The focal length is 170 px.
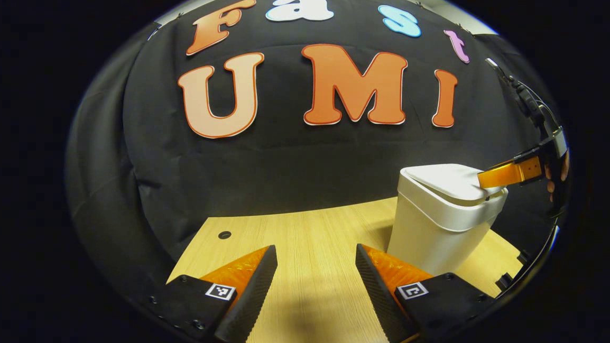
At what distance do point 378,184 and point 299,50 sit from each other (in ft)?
2.032

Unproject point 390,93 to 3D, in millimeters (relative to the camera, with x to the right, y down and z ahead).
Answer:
(281, -300, 460)

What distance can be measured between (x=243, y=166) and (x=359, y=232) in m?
0.463

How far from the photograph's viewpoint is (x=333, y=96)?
46.4 cm

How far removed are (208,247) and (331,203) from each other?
1.671 feet

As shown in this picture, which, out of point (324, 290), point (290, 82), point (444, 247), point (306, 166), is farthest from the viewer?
point (306, 166)

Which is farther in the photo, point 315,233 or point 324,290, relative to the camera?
point 315,233

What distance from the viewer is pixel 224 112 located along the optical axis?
1.491 ft

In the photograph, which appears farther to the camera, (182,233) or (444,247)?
(182,233)

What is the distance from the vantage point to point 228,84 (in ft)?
1.355

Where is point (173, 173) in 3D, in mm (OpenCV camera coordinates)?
(-484, 3, 481)

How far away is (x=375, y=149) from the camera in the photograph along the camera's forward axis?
559mm

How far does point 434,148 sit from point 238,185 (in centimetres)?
81.2

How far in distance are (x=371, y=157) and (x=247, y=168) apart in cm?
44.0

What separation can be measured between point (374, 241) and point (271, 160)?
0.444 meters

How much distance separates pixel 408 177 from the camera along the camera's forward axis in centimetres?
29.0

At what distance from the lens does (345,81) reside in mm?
439

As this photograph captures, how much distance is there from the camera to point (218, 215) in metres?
0.626

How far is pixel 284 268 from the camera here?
1.261ft

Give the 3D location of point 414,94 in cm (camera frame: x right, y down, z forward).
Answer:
(38.8, -32.3, 45.8)

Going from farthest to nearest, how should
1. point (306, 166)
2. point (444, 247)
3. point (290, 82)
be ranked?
1. point (306, 166)
2. point (290, 82)
3. point (444, 247)

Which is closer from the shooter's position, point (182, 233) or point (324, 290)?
point (324, 290)

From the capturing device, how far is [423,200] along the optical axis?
0.778ft
